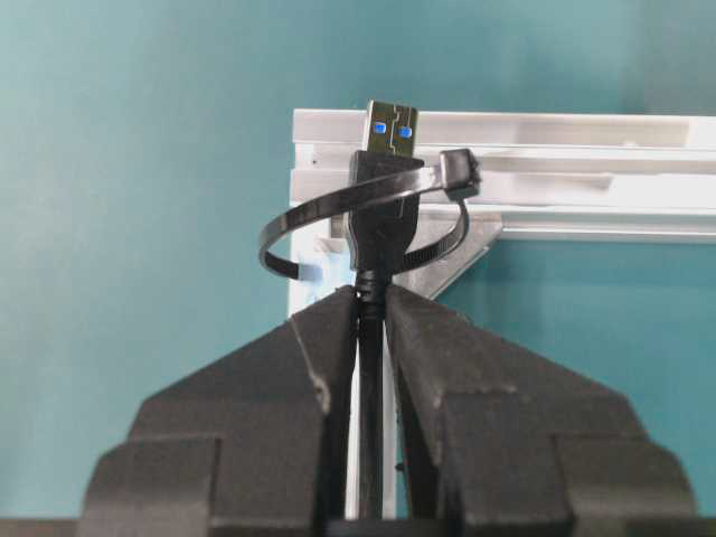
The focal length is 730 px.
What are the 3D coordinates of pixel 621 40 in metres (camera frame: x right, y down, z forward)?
(0.088, -0.078, 0.238)

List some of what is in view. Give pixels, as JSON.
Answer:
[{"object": "black wire", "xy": [369, 370]}]

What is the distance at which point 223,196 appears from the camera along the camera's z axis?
229 millimetres

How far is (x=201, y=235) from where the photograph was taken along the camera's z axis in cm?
22.6

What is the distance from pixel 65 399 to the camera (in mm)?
214

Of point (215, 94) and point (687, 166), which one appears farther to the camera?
point (215, 94)

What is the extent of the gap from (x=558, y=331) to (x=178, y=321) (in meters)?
0.114

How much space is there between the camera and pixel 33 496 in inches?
8.15

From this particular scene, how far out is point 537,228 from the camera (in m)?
0.212

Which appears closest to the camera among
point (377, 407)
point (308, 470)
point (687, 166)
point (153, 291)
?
point (308, 470)

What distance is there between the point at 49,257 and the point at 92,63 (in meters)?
0.068

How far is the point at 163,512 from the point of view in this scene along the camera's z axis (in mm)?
67

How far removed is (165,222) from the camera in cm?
22.7

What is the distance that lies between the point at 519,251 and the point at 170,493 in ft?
0.563

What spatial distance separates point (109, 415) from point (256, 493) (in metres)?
0.158

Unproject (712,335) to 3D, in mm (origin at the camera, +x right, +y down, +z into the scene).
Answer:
(106, 17, 214)

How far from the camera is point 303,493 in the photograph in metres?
0.068

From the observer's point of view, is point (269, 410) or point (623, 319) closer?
point (269, 410)
